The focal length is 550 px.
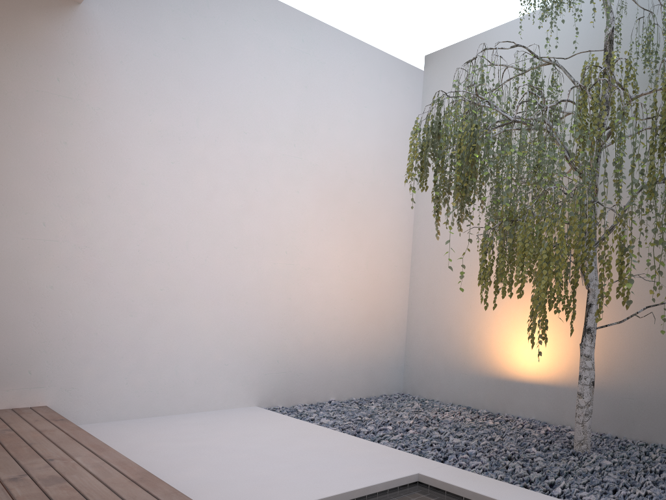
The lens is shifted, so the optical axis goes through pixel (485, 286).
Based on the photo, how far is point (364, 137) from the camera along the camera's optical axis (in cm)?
498

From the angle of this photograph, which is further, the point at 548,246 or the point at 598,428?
the point at 598,428

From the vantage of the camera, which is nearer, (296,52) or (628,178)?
(628,178)

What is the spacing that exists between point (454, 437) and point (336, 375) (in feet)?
5.28

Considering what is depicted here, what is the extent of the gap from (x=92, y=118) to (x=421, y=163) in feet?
7.10

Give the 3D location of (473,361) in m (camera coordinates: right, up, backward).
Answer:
(-0.11, -0.65, -4.79)

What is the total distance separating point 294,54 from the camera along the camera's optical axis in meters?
4.45

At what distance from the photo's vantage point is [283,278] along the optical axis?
441cm

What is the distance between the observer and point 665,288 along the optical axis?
12.1 feet

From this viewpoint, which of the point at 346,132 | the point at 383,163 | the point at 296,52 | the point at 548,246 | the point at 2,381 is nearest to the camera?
the point at 548,246

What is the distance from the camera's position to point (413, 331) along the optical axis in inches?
210

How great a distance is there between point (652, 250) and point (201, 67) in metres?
3.47

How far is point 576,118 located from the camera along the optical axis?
249cm

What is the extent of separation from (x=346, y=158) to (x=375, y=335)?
5.35 feet

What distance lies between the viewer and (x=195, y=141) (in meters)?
3.89

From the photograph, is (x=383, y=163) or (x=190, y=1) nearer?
(x=190, y=1)

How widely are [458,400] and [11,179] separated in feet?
11.3

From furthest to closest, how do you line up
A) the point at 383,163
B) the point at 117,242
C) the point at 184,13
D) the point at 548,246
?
the point at 383,163
the point at 184,13
the point at 117,242
the point at 548,246

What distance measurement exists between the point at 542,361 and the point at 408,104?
289cm

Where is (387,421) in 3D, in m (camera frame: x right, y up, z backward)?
(-0.71, -0.99, -4.05)

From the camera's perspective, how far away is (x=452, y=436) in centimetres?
368

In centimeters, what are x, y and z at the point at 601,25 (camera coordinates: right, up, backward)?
(84, 200, -418)

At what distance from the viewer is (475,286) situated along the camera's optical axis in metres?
4.84
